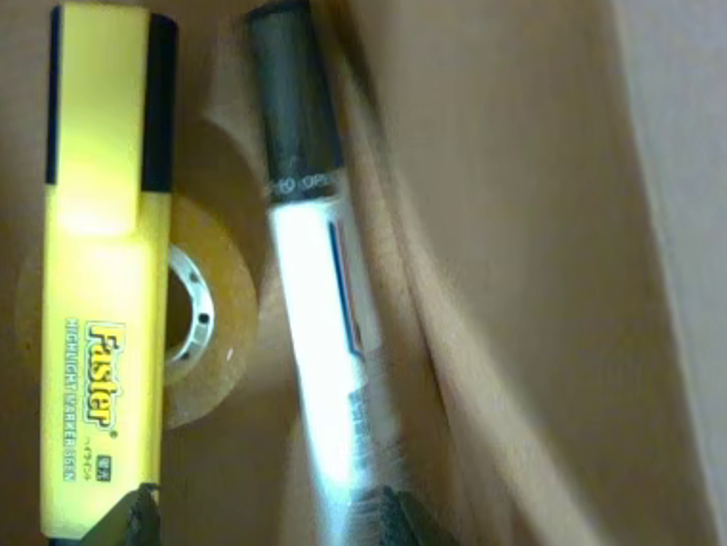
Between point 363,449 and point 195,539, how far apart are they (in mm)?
57

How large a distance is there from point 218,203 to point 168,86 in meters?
0.037

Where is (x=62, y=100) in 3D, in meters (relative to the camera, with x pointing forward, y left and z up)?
(0.111, 0.057, 0.033)

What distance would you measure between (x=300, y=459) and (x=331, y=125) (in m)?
0.087

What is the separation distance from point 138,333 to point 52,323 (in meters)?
0.017

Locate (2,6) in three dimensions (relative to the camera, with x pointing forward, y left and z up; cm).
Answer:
(13.5, 8.4, 6.2)

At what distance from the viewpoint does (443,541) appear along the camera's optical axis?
75 millimetres

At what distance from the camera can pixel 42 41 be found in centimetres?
13.8

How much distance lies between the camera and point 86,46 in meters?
0.111

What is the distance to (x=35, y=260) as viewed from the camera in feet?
0.461

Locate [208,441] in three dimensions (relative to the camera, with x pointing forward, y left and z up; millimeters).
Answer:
(159, 41, -45)

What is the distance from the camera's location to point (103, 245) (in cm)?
11.7

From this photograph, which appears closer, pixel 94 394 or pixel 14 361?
pixel 94 394

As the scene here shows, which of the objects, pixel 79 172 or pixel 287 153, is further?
pixel 287 153

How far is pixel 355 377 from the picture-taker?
0.476 ft

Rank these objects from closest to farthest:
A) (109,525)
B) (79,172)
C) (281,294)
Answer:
(109,525), (79,172), (281,294)

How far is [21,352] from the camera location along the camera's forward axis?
141mm

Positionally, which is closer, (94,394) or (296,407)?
(94,394)

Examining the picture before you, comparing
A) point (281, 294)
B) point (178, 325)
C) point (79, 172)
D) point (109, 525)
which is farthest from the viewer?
point (281, 294)

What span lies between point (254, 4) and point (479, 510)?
5.51 inches

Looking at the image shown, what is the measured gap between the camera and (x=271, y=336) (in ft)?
0.520

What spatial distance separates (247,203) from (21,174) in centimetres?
5.5

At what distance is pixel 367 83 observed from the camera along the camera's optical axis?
14.9 centimetres
